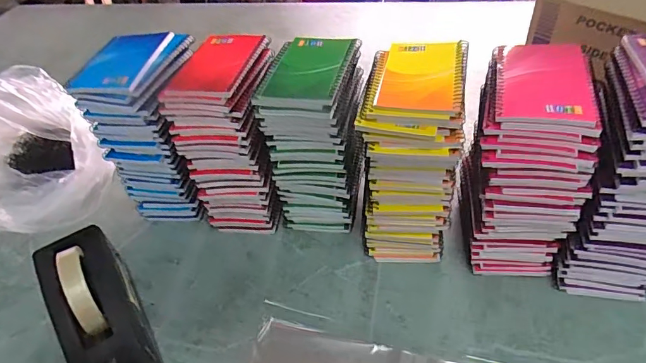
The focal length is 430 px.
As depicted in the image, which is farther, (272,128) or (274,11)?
(274,11)

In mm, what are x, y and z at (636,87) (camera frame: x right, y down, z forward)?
(282, -84, 389)

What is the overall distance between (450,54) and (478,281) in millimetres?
271

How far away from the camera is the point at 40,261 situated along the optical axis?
50.7 cm

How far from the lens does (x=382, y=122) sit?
17.22 inches

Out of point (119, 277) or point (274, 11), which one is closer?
point (119, 277)

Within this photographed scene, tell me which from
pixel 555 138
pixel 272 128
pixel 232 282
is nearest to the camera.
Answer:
pixel 555 138

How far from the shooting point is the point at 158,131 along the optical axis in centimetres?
54.2

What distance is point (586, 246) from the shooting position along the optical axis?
45.4 centimetres

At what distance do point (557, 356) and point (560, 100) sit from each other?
266 millimetres

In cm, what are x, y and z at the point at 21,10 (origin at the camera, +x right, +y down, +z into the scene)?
(-93.2, -52.8, 133.7)

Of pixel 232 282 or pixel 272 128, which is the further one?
pixel 232 282

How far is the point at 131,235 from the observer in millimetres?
642

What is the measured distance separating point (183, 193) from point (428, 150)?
0.36 metres

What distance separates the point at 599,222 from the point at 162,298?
510mm

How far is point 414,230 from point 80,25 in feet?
3.92

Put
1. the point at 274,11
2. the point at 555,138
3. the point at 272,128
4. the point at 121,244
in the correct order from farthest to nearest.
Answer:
1. the point at 274,11
2. the point at 121,244
3. the point at 272,128
4. the point at 555,138

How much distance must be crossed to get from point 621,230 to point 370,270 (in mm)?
274

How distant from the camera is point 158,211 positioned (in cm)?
65.7

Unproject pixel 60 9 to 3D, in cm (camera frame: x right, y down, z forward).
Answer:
(-76.2, -50.1, 125.8)

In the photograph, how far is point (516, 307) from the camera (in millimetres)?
502

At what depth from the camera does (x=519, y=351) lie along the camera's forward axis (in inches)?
18.25

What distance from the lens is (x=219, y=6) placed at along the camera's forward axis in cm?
124.9
